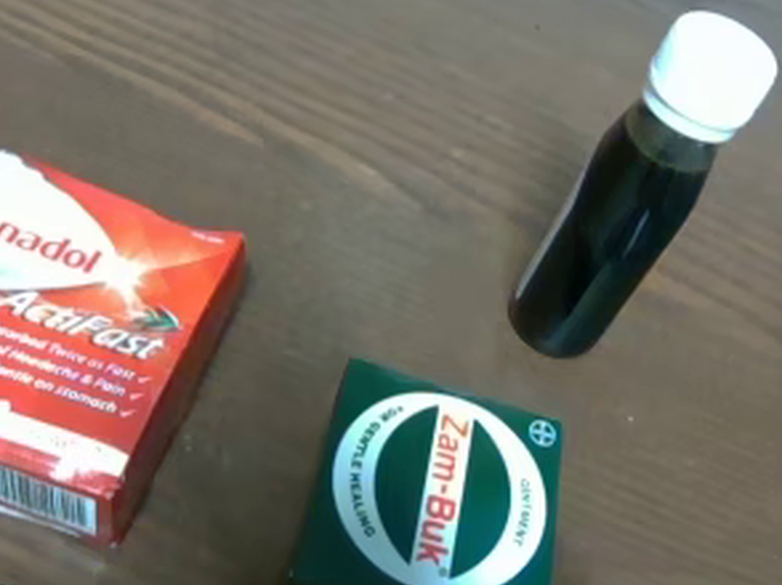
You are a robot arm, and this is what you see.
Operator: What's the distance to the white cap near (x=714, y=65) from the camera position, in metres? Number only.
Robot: 0.218
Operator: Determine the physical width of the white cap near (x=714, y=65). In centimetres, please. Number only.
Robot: 2.9
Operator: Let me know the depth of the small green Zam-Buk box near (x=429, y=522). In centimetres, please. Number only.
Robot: 21.1
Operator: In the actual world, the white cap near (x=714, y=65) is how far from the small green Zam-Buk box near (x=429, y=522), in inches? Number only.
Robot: 5.3
